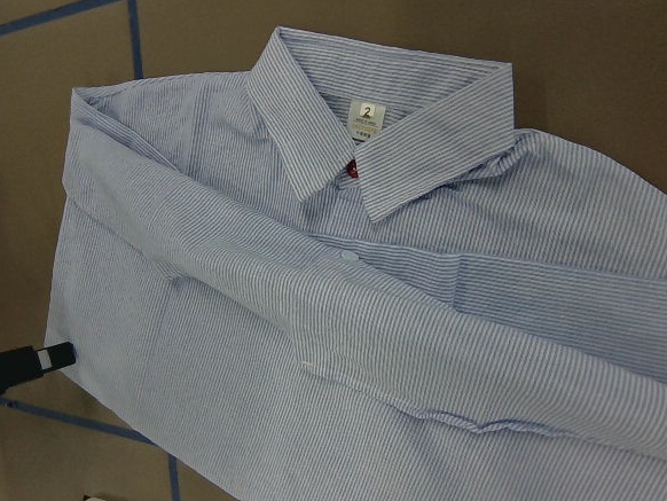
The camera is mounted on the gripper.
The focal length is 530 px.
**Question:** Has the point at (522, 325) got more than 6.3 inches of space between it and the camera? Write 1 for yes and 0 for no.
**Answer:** 1

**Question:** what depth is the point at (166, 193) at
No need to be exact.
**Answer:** 15 inches

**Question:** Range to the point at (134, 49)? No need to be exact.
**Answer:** 17 inches

